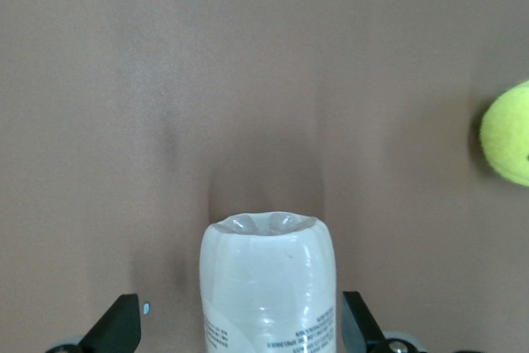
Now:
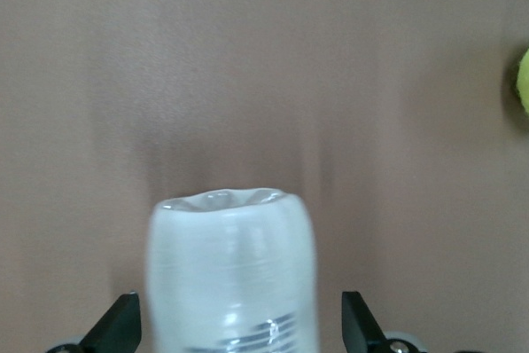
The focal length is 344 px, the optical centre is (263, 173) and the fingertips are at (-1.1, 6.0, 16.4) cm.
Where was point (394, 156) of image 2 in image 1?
[376, 191]
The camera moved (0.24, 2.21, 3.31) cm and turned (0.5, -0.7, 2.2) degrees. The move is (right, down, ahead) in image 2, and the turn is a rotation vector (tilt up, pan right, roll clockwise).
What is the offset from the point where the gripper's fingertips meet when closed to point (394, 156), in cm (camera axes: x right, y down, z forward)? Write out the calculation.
Match in image 1: (376, 191)
Lens distortion: small
Corrected for the turn = (376, 191) rotated by (-0.5, 0.7, -2.2) degrees = (381, 190)
Parallax in y = 190 − 156 = 34 px
Pixels from centre = 190 − 173 = 17 px
Depth = (focal length × move down − pixels from centre × move ahead) / parallax = (344 × 2.21 − 17 × 3.31) / 34 = (760.24 − 56.27) / 34 = 703.97 / 34 = 20.7 cm
Right of the camera = (x − centre x) × depth / focal length = (394 − 263) × 20.7 / 344 = 7.9 cm
Down from the camera = (y − centre y) × depth / focal length = (156 − 173) × 20.7 / 344 = -1.0 cm
Offset = (right, down, depth) − fingertips = (7.9, -1.0, 20.7) − (-1.1, 6.0, 16.4) = (9.0, -7.0, 4.3) cm
Between the fingers? no
